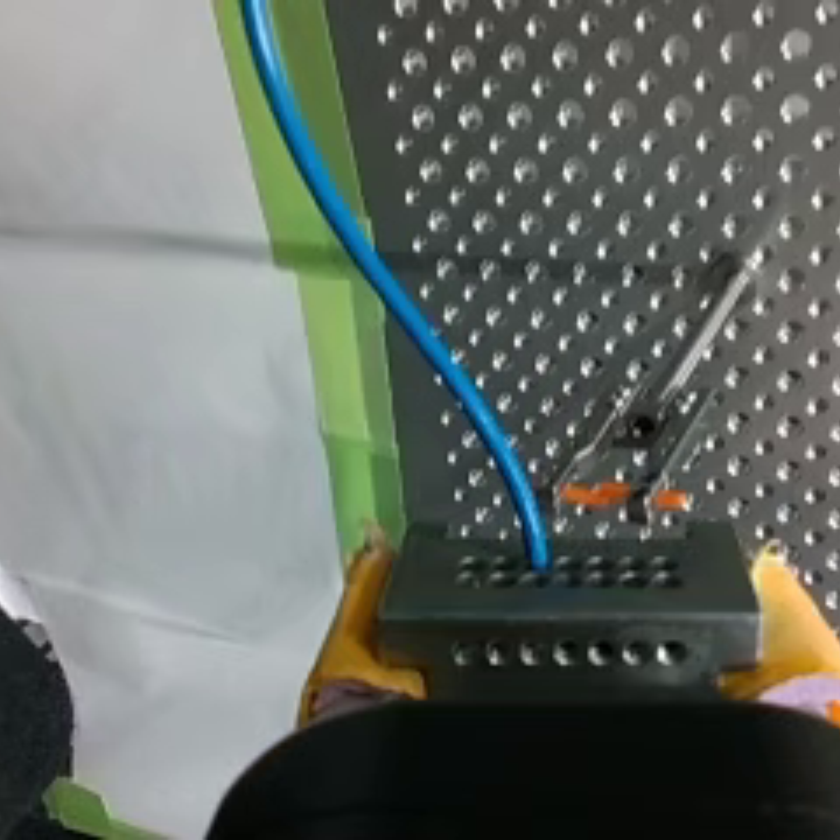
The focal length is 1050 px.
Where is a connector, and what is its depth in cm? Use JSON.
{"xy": [575, 589], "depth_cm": 11.8}
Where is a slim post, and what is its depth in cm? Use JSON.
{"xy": [652, 411], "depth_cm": 29.2}
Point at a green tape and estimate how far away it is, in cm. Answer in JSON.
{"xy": [337, 351], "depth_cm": 47.3}
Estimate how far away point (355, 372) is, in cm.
47.5
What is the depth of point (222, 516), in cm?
56.7
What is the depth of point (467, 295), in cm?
43.5
